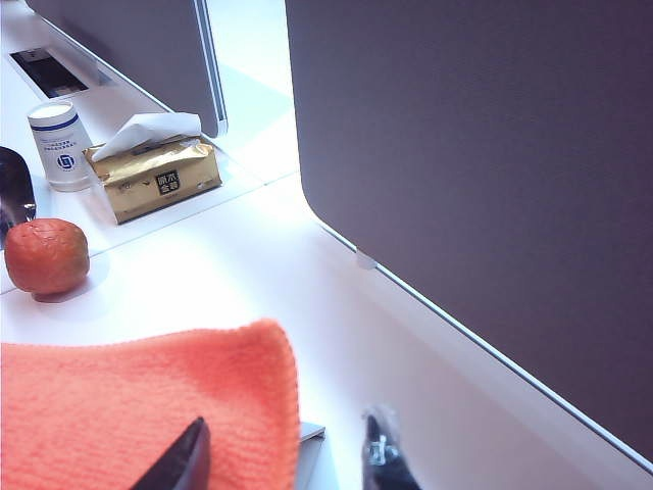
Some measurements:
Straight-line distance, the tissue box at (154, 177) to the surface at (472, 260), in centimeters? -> 38.0
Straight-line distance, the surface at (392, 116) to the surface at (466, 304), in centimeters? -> 15.9
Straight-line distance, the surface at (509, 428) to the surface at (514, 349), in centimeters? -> 5.6
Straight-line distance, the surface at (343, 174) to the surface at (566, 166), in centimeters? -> 21.3
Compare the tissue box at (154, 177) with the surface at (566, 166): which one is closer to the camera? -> surface at (566, 166)
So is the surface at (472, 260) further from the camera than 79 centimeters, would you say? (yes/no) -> No
